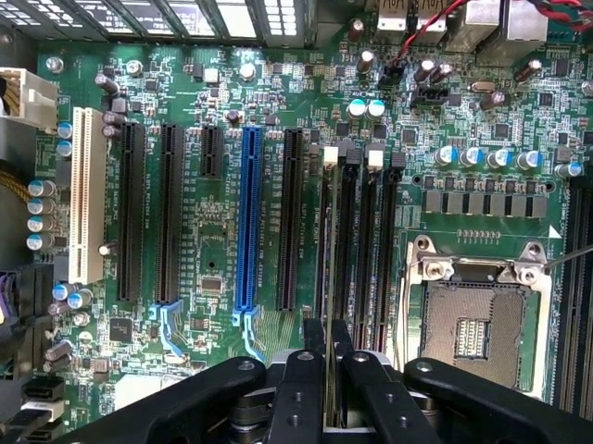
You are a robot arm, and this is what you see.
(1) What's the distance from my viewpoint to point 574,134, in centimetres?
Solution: 18.1 centimetres
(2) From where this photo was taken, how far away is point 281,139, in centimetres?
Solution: 18.6 centimetres
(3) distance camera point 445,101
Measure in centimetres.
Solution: 17.6 centimetres
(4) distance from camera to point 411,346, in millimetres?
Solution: 186 millimetres
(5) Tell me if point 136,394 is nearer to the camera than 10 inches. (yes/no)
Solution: yes
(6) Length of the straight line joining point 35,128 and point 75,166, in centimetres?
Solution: 4.0 centimetres
